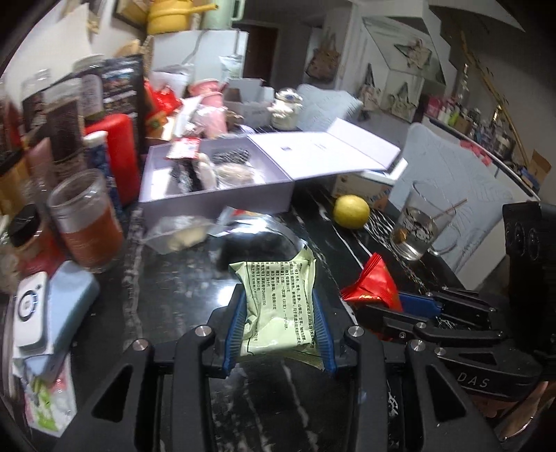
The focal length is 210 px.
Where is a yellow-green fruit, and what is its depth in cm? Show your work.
Location: (352, 211)
Edges: (347, 228), (355, 195)
Span in the image = sqrt((355 - 347)**2 + (228 - 195)**2) = 34 px
True span ~ 5.3 cm
Depth = focal length * true span / span in the image = 210 * 5.3 / 34 = 32.7 cm
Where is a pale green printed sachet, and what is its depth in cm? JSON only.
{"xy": [278, 289], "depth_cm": 12.0}
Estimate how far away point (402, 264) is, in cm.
30.3
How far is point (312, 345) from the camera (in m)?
0.102
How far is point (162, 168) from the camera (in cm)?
40.6
